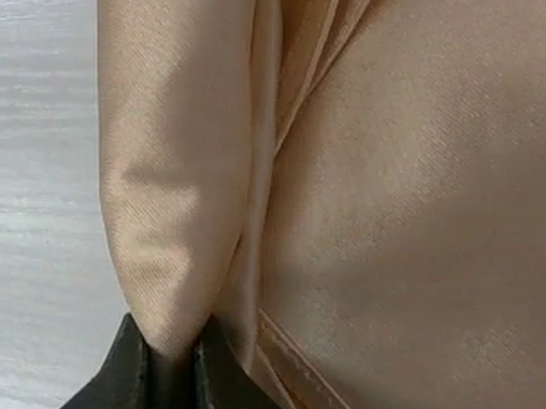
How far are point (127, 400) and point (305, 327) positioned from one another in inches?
1.92

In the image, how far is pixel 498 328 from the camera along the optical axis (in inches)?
5.03

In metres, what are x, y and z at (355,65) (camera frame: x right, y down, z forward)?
(0.014, -0.025, 0.131)

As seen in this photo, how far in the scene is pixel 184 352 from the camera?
125 mm

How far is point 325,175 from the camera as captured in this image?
13.6 centimetres

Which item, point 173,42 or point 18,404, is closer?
point 173,42

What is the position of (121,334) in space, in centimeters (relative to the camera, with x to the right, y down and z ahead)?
(-3.0, 2.6, 13.8)

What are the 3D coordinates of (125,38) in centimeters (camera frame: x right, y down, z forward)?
(-2.7, -3.0, 12.6)

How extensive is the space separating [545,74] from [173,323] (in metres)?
0.07

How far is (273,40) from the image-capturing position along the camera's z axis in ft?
0.43

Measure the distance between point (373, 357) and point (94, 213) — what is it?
7.2cm

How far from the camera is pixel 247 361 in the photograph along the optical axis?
13.9cm

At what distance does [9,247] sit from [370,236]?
0.10 metres

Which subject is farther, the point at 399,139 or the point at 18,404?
the point at 18,404

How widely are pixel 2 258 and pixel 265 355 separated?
0.08 meters

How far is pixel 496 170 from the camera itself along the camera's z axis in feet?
0.41

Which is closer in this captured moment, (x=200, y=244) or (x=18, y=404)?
(x=200, y=244)

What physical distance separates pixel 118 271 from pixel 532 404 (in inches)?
3.04

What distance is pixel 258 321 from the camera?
14.2 cm

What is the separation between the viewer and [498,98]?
0.407ft

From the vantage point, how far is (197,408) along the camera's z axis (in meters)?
0.11
